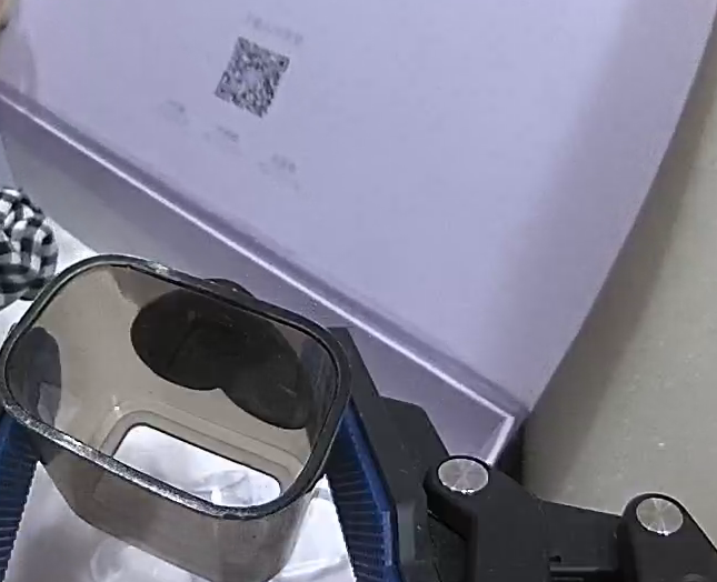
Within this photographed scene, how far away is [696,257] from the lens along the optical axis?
15.5 cm

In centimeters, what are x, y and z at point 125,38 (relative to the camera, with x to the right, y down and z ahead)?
(-7.4, -8.2, 20.1)

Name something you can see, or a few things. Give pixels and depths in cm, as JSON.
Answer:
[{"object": "smoky translucent square plastic cup", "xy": [185, 404], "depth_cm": 11.9}]

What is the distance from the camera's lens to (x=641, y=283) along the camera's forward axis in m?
0.173

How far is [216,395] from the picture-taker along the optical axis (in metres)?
0.116

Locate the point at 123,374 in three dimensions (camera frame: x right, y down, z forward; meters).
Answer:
(-0.039, 0.015, 0.112)

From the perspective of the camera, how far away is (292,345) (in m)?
0.102

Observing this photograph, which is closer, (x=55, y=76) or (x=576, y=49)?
(x=576, y=49)

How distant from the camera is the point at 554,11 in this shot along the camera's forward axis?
160 millimetres

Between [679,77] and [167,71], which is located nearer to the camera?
[679,77]

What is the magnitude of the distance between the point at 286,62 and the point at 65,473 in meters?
0.131

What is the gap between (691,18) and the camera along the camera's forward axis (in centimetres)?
14.8

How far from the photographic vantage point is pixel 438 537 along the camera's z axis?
8.2 cm

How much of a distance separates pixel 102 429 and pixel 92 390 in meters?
0.011

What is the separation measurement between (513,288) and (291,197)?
65 mm

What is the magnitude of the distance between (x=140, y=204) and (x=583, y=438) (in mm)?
155

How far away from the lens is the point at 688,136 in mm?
159

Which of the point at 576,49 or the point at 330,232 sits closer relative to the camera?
the point at 576,49
